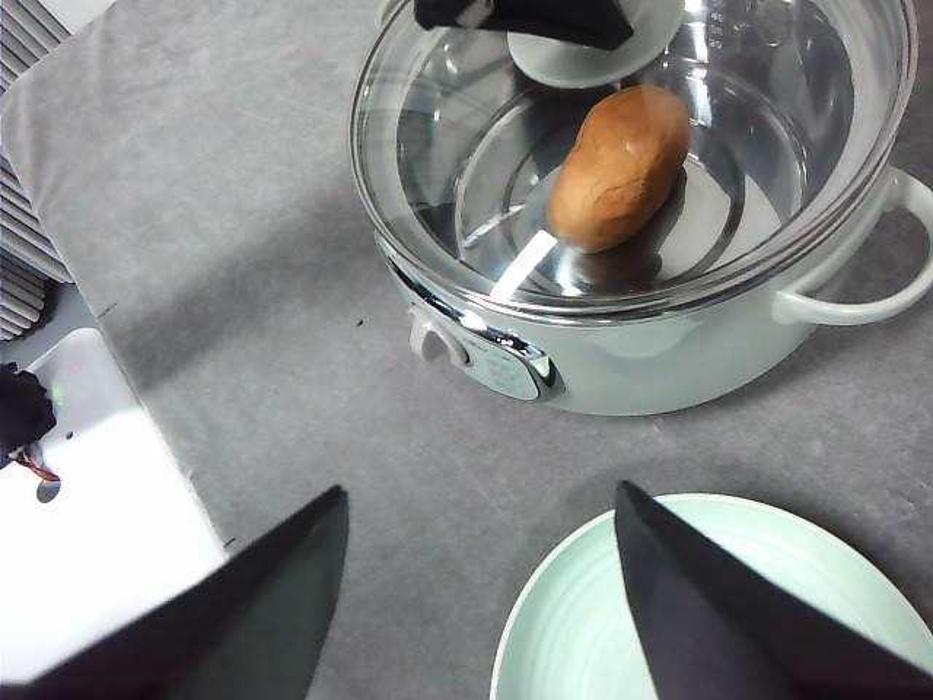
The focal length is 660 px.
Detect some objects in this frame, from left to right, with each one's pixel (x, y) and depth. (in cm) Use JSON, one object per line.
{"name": "light green plate", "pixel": [569, 633], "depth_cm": 33.3}
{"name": "white electric cooking pot", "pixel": [798, 107], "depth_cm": 33.0}

